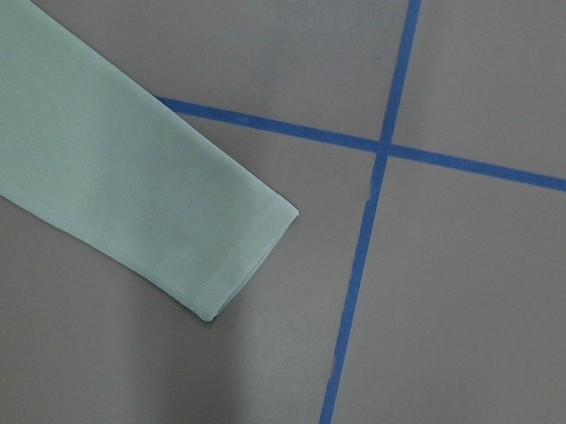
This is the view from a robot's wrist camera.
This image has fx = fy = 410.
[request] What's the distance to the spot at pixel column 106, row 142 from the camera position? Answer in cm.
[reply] ~34.2 centimetres.
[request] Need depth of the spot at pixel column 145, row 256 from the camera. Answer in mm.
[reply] ~347 millimetres.
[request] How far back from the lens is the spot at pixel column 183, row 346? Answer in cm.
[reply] ~35.4 centimetres.
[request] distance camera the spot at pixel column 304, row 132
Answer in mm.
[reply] ~342 millimetres.
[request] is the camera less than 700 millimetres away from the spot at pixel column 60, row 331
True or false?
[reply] True.
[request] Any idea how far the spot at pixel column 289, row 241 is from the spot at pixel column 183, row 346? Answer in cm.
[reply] ~13.0 centimetres.
